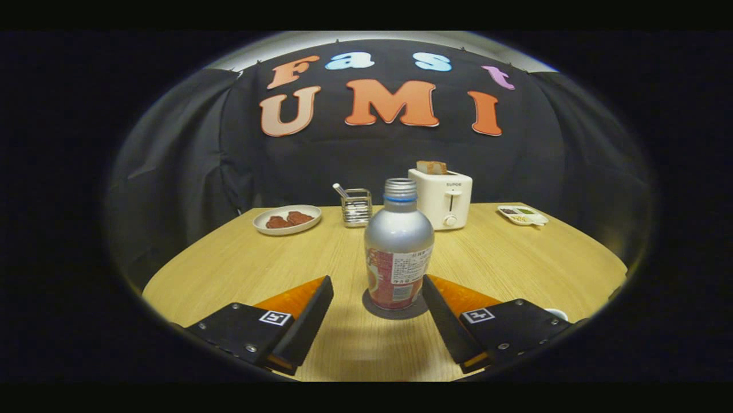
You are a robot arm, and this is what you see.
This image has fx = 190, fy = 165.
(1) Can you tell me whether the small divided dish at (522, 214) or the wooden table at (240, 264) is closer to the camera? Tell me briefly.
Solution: Going with the wooden table.
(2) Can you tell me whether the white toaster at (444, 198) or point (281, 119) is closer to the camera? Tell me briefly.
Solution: Going with the white toaster at (444, 198).
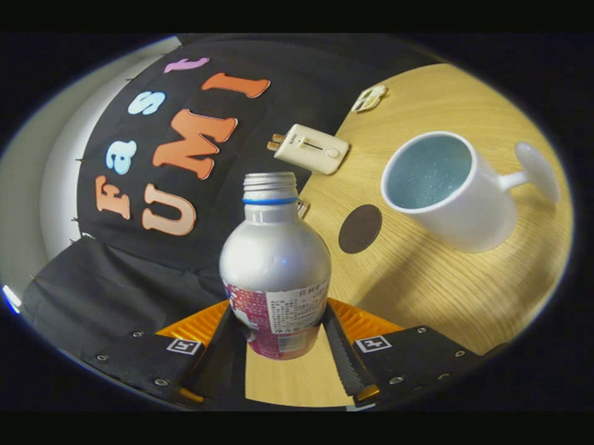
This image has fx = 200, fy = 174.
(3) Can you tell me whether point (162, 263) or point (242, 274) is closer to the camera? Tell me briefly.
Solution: Going with point (242, 274).
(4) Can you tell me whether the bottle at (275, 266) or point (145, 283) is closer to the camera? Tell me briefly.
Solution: Going with the bottle at (275, 266).
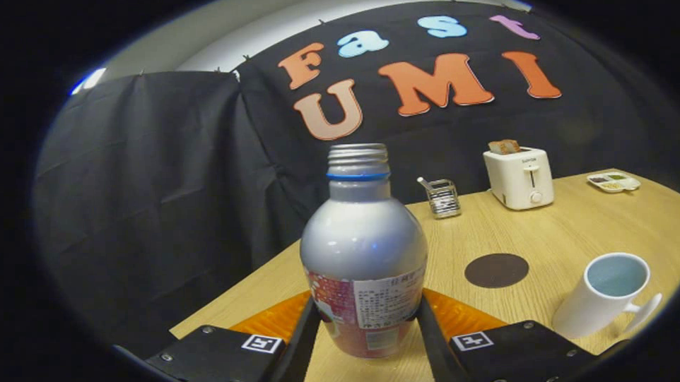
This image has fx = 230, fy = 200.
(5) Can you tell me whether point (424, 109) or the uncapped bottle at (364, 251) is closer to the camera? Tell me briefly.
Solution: Going with the uncapped bottle at (364, 251).
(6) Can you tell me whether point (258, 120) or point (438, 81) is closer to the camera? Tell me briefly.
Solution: Going with point (438, 81).
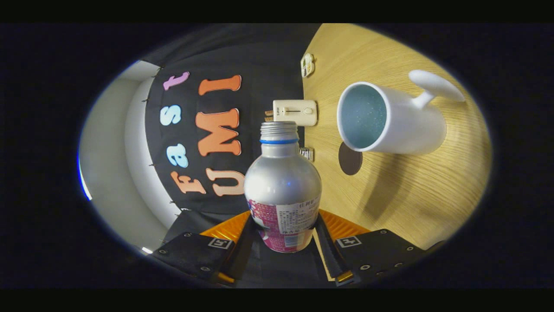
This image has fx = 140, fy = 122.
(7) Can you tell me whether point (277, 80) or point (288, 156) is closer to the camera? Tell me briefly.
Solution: Going with point (288, 156).
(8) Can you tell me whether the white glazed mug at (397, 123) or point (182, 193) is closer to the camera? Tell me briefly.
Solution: Going with the white glazed mug at (397, 123).
